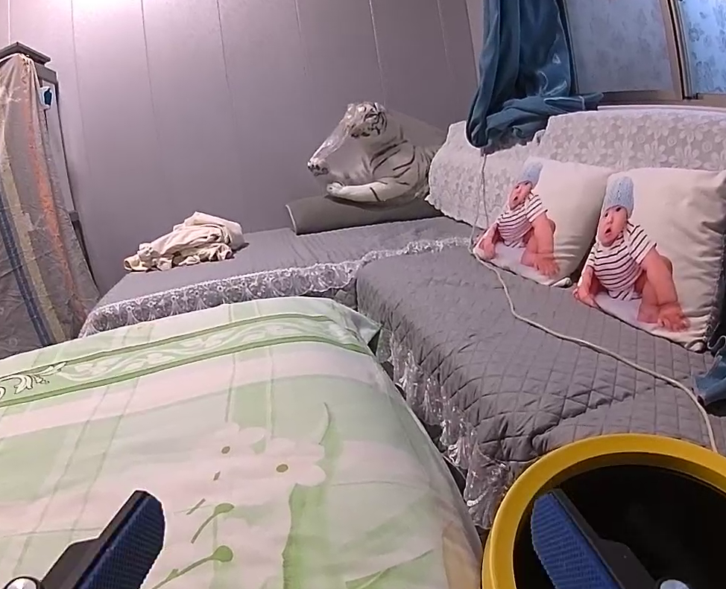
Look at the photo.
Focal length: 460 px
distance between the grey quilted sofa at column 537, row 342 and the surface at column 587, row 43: 1715 mm
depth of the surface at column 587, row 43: 1704 mm
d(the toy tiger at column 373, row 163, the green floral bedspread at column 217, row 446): 2043 mm
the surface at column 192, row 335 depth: 634 mm
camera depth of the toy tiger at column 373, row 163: 2246 mm
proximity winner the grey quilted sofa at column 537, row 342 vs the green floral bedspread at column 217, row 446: the green floral bedspread
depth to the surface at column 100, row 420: 439 mm
